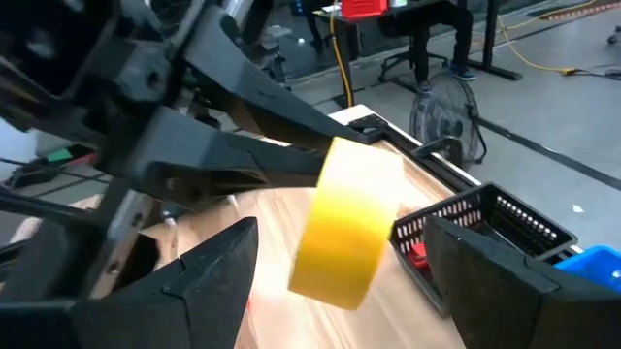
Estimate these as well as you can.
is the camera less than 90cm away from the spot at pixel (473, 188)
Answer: yes
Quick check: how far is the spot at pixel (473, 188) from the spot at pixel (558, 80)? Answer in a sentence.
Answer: Taking depth into account, the spot at pixel (473, 188) and the spot at pixel (558, 80) are 284.4cm apart.
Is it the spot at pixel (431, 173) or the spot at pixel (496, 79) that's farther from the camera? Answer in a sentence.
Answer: Seen from the camera, of the spot at pixel (431, 173) and the spot at pixel (496, 79) the further one is the spot at pixel (496, 79).
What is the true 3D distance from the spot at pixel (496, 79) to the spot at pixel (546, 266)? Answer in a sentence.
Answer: The real-world distance between the spot at pixel (496, 79) and the spot at pixel (546, 266) is approximately 320.4cm.
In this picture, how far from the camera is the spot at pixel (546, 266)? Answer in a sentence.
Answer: Seen from the camera, the spot at pixel (546, 266) lies at a depth of 6.9cm.
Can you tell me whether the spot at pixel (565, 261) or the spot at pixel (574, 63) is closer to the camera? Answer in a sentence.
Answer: In the comparison between the spot at pixel (565, 261) and the spot at pixel (574, 63), the closer to the camera is the spot at pixel (565, 261).
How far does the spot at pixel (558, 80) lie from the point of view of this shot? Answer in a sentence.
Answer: From the look of it, the spot at pixel (558, 80) is 248.1cm from the camera.
